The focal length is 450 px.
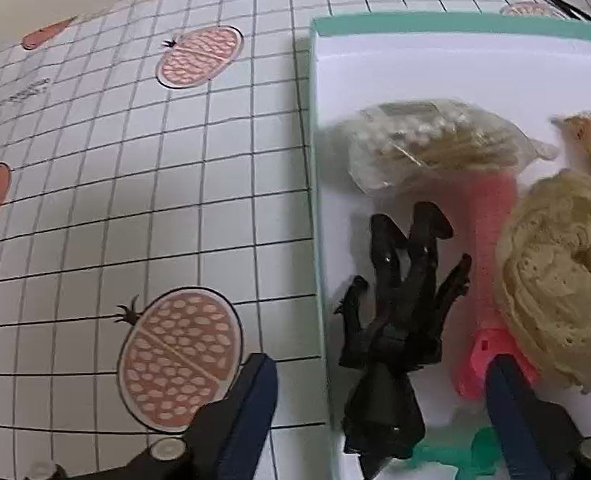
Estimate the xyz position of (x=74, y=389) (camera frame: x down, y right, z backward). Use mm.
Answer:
(72, -114, -197)

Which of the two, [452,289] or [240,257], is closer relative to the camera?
[452,289]

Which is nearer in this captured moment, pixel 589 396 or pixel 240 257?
pixel 589 396

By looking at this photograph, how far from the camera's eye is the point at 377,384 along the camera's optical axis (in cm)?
14.4

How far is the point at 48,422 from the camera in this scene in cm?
19.1

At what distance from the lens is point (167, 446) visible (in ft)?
0.26

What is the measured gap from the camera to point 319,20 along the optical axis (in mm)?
255

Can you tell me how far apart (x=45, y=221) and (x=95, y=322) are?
3.33 inches

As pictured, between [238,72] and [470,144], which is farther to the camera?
[238,72]

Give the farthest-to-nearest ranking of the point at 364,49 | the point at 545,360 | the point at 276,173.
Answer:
the point at 364,49 → the point at 276,173 → the point at 545,360

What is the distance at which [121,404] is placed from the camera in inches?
7.53

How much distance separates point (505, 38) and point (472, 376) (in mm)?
228

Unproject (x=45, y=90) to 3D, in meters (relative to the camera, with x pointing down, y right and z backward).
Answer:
(-0.121, -0.213, -0.318)

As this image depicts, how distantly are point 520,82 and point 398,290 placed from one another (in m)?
0.18

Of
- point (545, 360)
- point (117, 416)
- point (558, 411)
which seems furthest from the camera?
point (117, 416)

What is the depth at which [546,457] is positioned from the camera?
2.60 inches

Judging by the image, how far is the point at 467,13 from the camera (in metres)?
0.25

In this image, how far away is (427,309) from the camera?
159mm

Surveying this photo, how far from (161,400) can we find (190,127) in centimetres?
15.9

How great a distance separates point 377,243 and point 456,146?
5.3 cm

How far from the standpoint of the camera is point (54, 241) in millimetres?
242

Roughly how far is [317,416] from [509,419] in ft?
0.34

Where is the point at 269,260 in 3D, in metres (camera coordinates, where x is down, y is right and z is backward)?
(0.010, -0.013, -0.216)
